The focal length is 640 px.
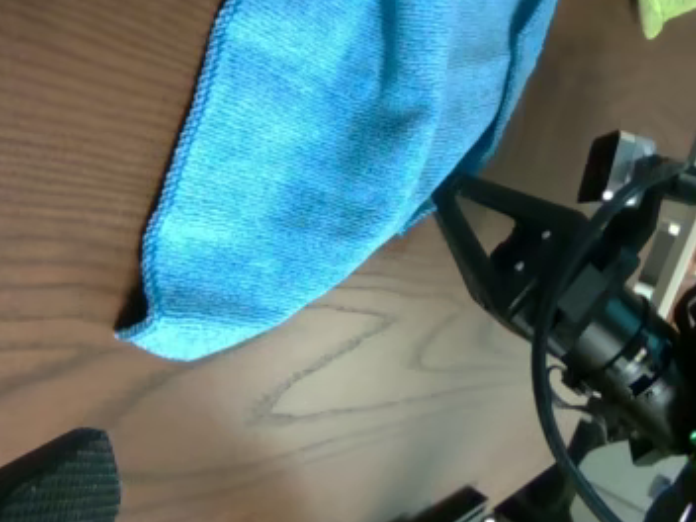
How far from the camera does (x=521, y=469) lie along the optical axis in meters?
0.812

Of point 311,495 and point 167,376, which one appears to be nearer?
point 167,376

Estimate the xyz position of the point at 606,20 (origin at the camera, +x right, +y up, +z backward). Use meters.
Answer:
(0.198, 0.185, -0.470)

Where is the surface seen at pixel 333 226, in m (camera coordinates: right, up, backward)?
(-0.006, 0.016, -0.288)

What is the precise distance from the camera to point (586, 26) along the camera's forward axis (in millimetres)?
446

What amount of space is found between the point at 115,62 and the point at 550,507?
6.046 feet

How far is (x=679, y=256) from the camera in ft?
3.646

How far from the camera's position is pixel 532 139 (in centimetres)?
45.5

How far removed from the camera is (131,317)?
248mm

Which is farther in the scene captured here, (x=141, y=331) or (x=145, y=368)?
(x=145, y=368)

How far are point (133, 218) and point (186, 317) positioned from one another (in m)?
0.042

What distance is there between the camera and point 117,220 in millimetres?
227

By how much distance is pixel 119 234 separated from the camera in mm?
229

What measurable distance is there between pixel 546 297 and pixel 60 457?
0.246 meters

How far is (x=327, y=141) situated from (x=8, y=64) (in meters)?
0.130

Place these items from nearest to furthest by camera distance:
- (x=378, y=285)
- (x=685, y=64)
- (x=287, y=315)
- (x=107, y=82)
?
(x=107, y=82) → (x=287, y=315) → (x=378, y=285) → (x=685, y=64)

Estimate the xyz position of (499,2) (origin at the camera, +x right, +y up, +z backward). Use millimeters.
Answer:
(80, 137, -329)

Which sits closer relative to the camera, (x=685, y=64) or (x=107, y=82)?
(x=107, y=82)

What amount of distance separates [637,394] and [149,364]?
0.764 ft

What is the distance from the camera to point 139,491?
0.289m

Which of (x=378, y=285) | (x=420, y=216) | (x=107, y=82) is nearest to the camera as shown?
(x=107, y=82)

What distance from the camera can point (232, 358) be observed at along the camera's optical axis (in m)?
0.302

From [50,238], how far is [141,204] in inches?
1.27
